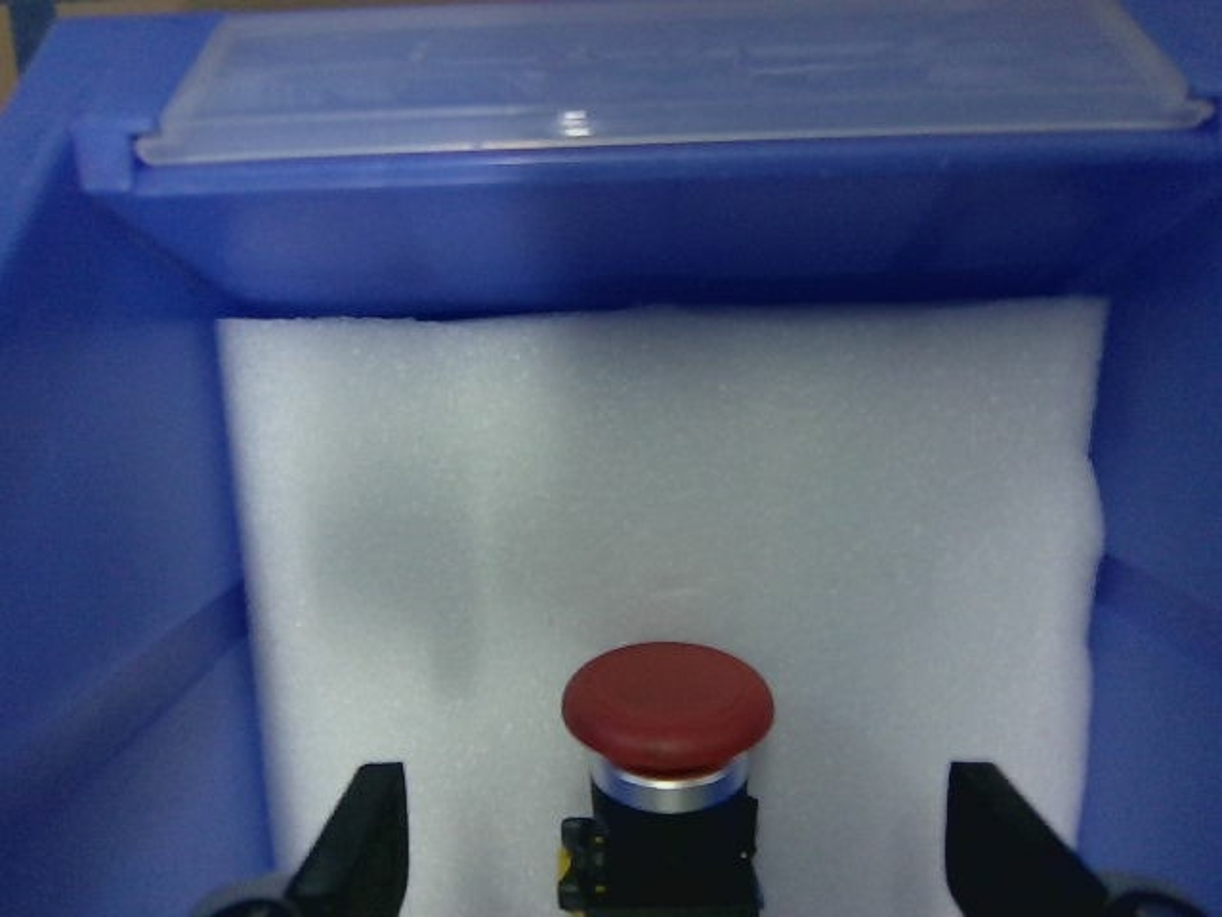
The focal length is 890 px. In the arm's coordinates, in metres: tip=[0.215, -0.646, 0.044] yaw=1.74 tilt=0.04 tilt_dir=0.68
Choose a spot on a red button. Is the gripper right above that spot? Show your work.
Red button: at (669, 713)
Going straight down, the gripper lands at: (684, 779)
Error right in the picture: about -0.004 m
Error up in the picture: about 0.015 m
Picture right, in the arm's axes = (cos(yaw), sin(yaw)) = (cos(1.74), sin(1.74)) = (-0.168, 0.986)
Picture up, in the arm's axes = (-sin(yaw), cos(yaw)) = (-0.986, -0.168)
Move = error right * picture right + error up * picture up = -0.004 * (-0.168, 0.986) + 0.015 * (-0.986, -0.168) = (-0.014, -0.006) m
Goal = tip + move = (0.215, -0.646) + (-0.014, -0.006) = (0.201, -0.652) m
Length of the move = sqrt((-0.014)^2 + (-0.006)^2) = 0.015 m
Lined up (within 0.02 m)? 0.015 < 0.02, so yes
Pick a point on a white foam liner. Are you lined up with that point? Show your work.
White foam liner: at (669, 461)
Going straight down, the gripper lands at: (684, 779)
Error right in the picture: about -0.001 m
Error up in the picture: about 0.055 m
Picture right, in the arm's axes = (cos(yaw), sin(yaw)) = (cos(1.74), sin(1.74)) = (-0.168, 0.986)
Picture up, in the arm's axes = (-sin(yaw), cos(yaw)) = (-0.986, -0.168)
Move = error right * picture right + error up * picture up = -0.001 * (-0.168, 0.986) + 0.055 * (-0.986, -0.168) = (-0.054, -0.010) m
Goal = tip + move = (0.215, -0.646) + (-0.054, -0.010) = (0.161, -0.656) m
Length of the move = sqrt((-0.054)^2 + (-0.010)^2) = 0.055 m
Lined up (within 0.02 m)? 0.055 >= 0.02, so no
